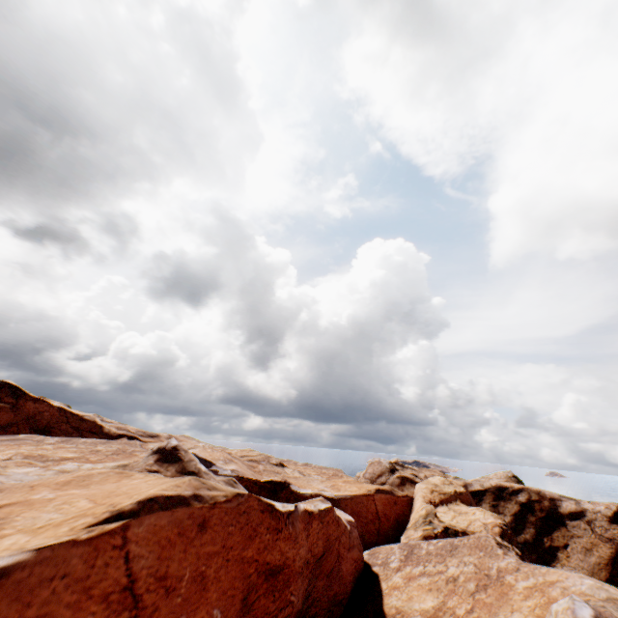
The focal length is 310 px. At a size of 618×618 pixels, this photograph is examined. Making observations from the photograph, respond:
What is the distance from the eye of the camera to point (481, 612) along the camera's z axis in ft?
51.2

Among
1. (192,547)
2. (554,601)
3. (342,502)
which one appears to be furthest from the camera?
(342,502)

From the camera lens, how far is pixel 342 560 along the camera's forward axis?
63.7 ft

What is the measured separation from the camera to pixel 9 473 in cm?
1473

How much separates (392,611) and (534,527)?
101ft

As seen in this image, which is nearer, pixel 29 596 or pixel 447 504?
pixel 29 596

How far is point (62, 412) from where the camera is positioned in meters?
43.9

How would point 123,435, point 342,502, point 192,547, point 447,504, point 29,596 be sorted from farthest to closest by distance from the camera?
point 123,435
point 447,504
point 342,502
point 192,547
point 29,596

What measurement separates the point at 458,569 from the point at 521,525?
2761cm

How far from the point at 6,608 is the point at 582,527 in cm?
5002

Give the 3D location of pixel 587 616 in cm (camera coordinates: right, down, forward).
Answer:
(1039, 1147, 1152)

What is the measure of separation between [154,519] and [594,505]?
161ft

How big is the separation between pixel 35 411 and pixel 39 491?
42.7 m

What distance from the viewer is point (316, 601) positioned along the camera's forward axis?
17.2 metres

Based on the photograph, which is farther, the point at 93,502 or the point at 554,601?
the point at 554,601

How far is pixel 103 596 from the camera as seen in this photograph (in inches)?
287

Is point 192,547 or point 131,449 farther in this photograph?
point 131,449

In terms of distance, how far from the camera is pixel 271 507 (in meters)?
13.0

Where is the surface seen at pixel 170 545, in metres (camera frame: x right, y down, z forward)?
(-3.94, 6.72, 8.79)

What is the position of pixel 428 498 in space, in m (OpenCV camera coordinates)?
(13.39, 21.30, 34.69)

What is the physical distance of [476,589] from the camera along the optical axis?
16.9 m

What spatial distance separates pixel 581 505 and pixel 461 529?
62.0 feet

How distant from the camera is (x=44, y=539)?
23.5 feet
